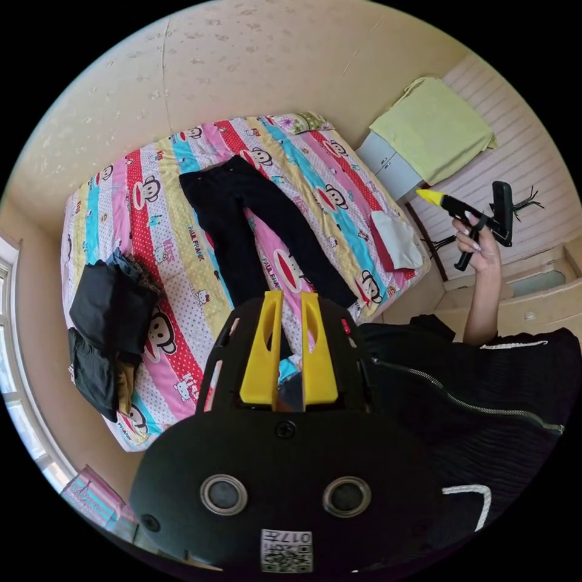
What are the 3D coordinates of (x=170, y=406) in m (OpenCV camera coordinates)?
(-0.578, 0.515, 0.561)

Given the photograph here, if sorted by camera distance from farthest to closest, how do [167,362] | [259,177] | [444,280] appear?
[444,280], [259,177], [167,362]

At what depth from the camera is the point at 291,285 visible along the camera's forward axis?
833 millimetres

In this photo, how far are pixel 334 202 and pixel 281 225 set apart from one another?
1.482 feet

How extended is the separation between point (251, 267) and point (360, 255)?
2.192ft

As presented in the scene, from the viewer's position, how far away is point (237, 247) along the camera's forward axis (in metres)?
0.760

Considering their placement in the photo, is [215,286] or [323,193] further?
[323,193]

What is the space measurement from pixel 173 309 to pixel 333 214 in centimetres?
103.1

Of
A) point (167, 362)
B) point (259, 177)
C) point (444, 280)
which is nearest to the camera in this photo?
point (167, 362)

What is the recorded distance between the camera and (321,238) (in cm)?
93.1

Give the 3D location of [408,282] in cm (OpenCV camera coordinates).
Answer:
(83.9, -9.2, 109.4)

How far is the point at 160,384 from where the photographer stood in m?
0.571

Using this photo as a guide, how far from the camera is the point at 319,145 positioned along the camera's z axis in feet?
3.586

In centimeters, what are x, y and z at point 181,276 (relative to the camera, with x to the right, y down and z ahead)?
(-51.2, -8.6, 66.4)

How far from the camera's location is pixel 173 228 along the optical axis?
68.1cm

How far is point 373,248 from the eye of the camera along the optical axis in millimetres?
1050

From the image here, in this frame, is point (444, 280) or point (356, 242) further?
point (444, 280)

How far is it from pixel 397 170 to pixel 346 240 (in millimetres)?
1843

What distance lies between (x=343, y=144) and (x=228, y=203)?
1304 mm

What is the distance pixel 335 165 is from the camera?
43.22 inches

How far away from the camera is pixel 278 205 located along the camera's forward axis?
2.792 feet

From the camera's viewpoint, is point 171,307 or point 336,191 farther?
point 336,191

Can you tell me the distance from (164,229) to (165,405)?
851 millimetres
